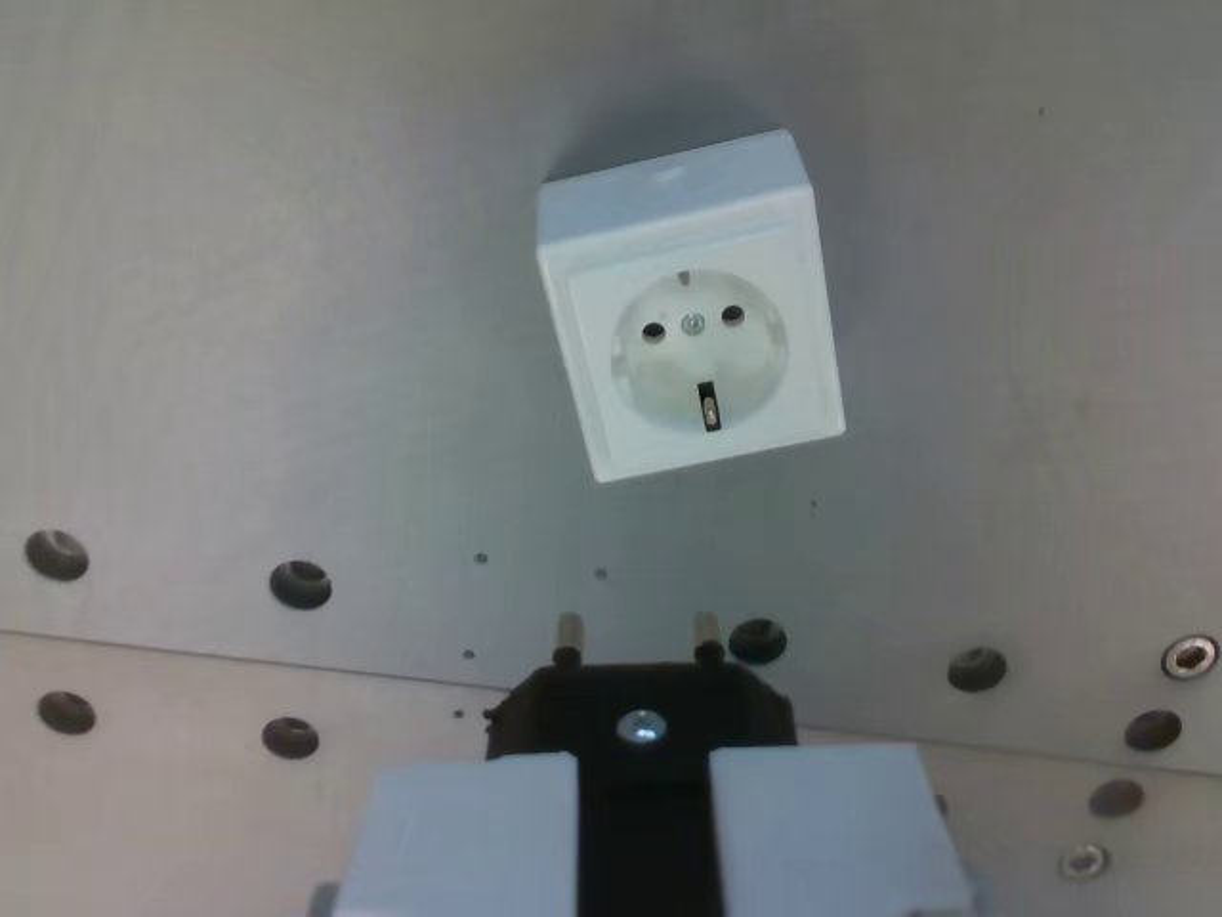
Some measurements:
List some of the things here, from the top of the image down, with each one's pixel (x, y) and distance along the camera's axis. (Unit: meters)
- white power socket: [688, 297], 0.266 m
- metal screw: [1194, 656], 0.364 m
- metal screw: [1089, 860], 0.408 m

